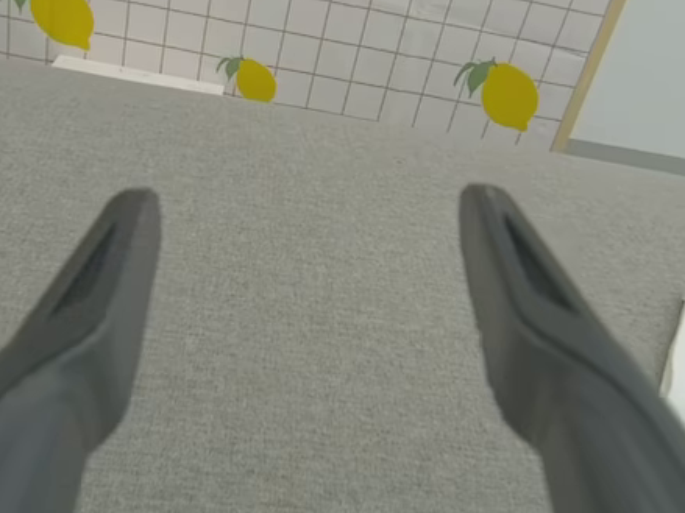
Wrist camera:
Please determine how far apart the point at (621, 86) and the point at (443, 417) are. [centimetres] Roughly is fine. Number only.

105

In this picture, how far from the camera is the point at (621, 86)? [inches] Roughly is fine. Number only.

47

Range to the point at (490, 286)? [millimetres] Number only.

99

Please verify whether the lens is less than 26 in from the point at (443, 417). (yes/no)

Yes.

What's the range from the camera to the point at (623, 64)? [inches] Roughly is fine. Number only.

46

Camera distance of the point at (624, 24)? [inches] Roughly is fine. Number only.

45

